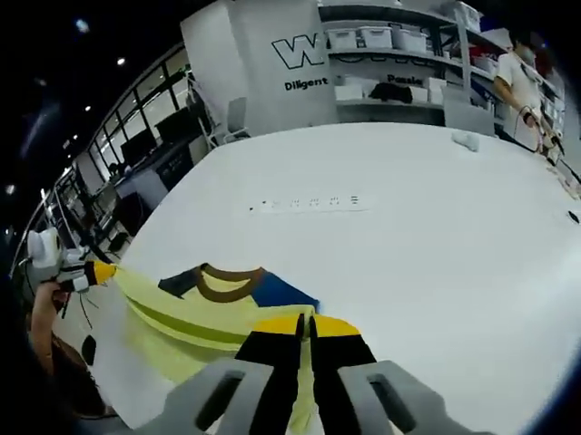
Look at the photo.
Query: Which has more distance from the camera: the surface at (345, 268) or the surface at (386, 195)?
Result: the surface at (386, 195)
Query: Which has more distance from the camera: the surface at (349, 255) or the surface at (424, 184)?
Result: the surface at (424, 184)
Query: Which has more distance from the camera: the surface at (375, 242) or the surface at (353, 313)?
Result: the surface at (375, 242)
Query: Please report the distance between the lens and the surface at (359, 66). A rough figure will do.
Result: 1.38 m
